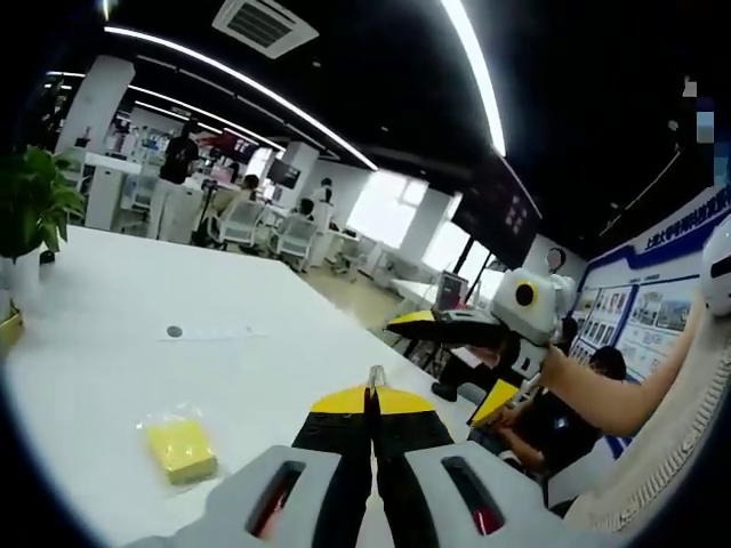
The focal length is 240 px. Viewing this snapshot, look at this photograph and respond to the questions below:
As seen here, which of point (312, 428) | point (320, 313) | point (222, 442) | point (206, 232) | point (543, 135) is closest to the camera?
point (312, 428)

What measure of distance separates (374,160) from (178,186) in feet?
15.065

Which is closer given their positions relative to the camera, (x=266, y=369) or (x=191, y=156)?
(x=266, y=369)

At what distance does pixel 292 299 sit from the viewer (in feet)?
2.922

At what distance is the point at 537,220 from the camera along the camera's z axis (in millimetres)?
993

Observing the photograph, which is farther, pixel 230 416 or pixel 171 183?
pixel 171 183

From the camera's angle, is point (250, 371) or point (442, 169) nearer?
point (250, 371)

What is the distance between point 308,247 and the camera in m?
3.349

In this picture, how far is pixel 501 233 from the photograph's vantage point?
0.900 m

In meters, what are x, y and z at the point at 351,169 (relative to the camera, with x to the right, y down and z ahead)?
(-0.521, -2.833, 6.119)

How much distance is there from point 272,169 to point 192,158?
56.50 inches

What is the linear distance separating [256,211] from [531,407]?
2994mm

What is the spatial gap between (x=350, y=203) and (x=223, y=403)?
603.9cm

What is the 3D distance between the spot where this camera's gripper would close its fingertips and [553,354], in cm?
24.7

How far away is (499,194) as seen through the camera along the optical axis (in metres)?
0.814

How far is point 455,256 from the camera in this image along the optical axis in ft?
15.788

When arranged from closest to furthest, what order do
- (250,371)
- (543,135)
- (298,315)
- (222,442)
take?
(222,442) < (250,371) < (298,315) < (543,135)

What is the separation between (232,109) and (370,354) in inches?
261.72

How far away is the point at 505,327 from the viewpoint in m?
0.229

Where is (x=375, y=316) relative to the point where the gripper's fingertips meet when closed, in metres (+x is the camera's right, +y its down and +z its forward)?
(0.073, 0.582, 3.434)

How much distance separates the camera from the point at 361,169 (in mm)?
5983

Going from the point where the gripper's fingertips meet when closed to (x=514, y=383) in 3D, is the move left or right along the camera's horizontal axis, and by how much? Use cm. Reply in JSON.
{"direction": "right", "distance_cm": 11.9}

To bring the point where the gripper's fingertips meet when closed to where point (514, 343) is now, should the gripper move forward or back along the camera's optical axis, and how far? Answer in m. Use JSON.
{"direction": "forward", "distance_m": 0.092}

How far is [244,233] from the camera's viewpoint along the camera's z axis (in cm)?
257.1

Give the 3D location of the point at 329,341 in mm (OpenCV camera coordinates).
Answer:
(-127, 210, 722)

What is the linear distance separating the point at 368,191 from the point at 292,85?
3.396 meters

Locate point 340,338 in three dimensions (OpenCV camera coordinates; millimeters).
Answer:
(-98, 213, 778)
